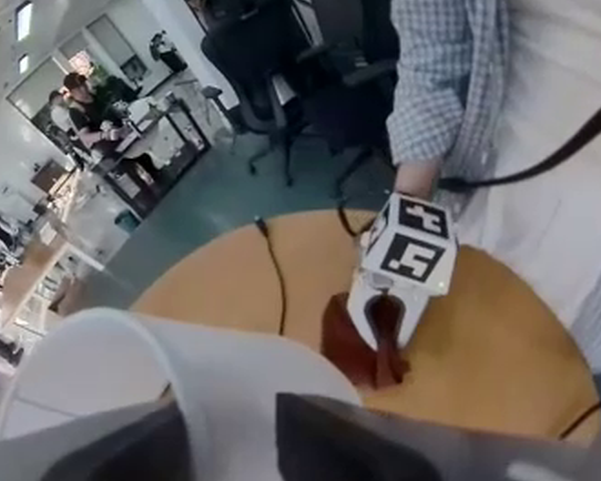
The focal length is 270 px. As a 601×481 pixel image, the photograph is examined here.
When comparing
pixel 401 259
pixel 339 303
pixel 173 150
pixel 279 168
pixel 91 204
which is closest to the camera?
pixel 401 259

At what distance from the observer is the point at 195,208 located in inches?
77.96

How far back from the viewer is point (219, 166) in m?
2.214

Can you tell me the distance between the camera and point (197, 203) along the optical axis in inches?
79.50

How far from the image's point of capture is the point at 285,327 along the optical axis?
46.0 cm

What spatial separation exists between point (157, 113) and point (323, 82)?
1490mm

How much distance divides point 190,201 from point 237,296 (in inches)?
69.65

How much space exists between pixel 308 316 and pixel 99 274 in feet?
7.642

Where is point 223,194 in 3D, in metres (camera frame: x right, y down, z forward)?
(-0.564, -0.355, 1.975)

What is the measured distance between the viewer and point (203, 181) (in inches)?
85.64

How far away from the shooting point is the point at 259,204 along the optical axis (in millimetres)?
1769

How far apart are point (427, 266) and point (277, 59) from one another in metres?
1.502

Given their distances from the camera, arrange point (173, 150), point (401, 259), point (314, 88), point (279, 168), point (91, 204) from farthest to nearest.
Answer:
point (91, 204) → point (173, 150) → point (279, 168) → point (314, 88) → point (401, 259)

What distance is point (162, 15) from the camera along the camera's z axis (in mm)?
1680

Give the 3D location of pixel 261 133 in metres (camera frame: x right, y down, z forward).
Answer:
(-0.208, -0.624, 1.548)

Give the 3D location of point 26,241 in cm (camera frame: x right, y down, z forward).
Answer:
(-294.2, -5.2, 203.2)

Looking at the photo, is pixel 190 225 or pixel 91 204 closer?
pixel 190 225

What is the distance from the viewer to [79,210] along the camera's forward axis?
11.885ft

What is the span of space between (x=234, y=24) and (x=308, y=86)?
526mm

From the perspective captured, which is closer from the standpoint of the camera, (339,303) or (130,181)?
(339,303)

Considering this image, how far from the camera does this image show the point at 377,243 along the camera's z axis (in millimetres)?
278

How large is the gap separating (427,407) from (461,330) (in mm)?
118
